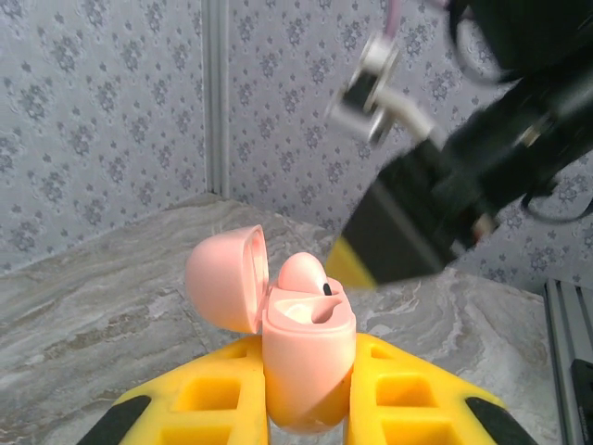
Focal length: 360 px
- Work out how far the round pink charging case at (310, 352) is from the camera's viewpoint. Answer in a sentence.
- The camera sees the round pink charging case at (310, 352) at a depth of 7.0 centimeters.
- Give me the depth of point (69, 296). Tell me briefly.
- From the lens, point (69, 296) is about 49.4 centimeters away.
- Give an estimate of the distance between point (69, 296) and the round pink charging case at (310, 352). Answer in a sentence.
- The vector from point (69, 296) to the round pink charging case at (310, 352) has a length of 53.0 centimeters.
